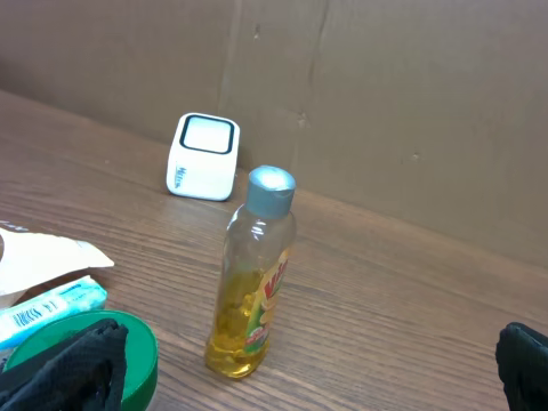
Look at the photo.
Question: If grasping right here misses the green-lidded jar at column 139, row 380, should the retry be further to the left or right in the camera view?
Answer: left

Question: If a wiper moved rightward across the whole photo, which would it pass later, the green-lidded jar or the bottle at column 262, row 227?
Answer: the bottle

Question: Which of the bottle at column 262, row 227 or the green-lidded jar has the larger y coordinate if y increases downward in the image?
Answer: the green-lidded jar

